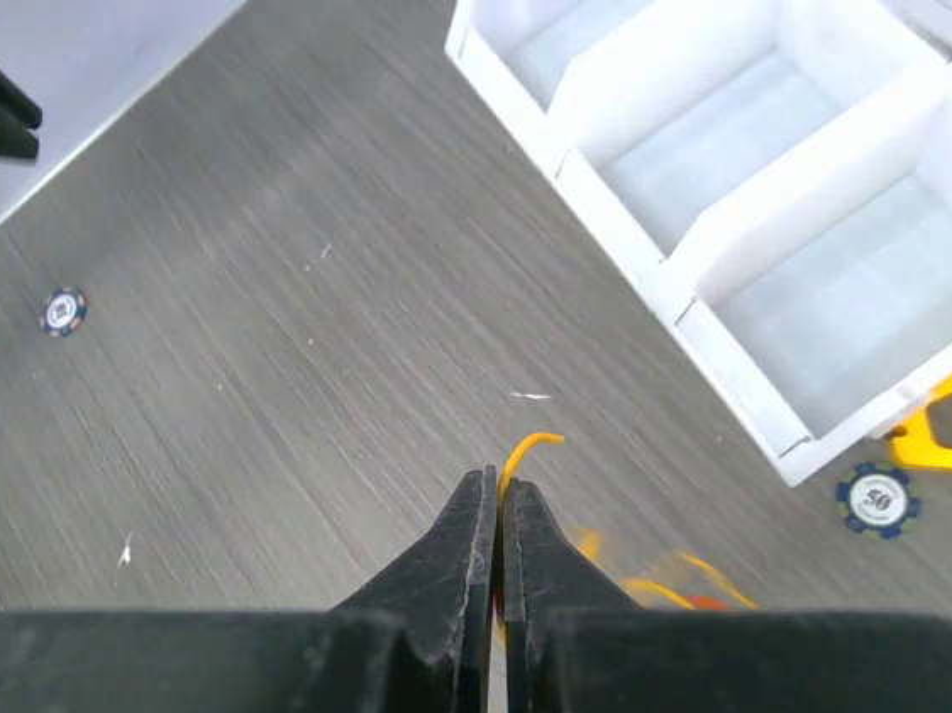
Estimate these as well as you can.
Operator: 8.9 cm wide hole, the small round token near [881, 507] pass or not
Answer yes or no.
Robot: Yes.
Operator: Give me the direct distance from the white compartment tray near [846, 224] to the small round token near [881, 507]. Reply in plain English.
Robot: The distance is about 16.4 cm.
